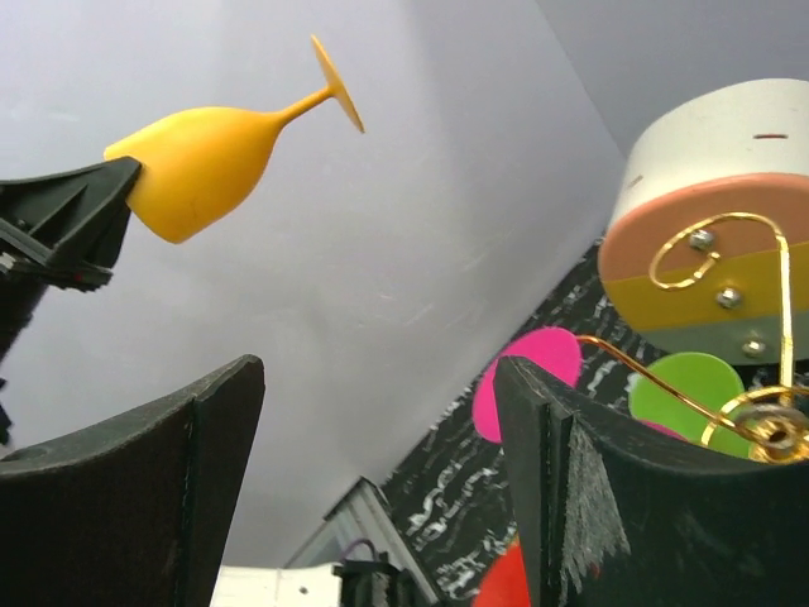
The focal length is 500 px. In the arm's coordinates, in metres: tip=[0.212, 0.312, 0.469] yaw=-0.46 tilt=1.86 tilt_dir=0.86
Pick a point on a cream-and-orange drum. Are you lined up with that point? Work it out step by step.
Cream-and-orange drum: at (728, 152)
Going straight down, the gripper lands: below the picture
Offset right in the picture ≈ 0.226 m
Offset up in the picture ≈ 0.300 m
Picture right, in the arm's axes = (cos(yaw), sin(yaw)) = (cos(-0.46), sin(-0.46)) = (0.896, -0.444)
Picture up, in the arm's axes = (-sin(yaw), cos(yaw)) = (0.444, 0.896)
Move = offset right × picture right + offset up × picture up = 0.226 × (0.896, -0.444) + 0.300 × (0.444, 0.896) = (0.336, 0.168) m
Goal = tip + move = (0.212, 0.312) + (0.336, 0.168) = (0.548, 0.480) m
Length of the move = √(0.336² + 0.168²) = 0.376 m
Lined up (within 0.02 m)? 0.376 ≥ 0.02, so no
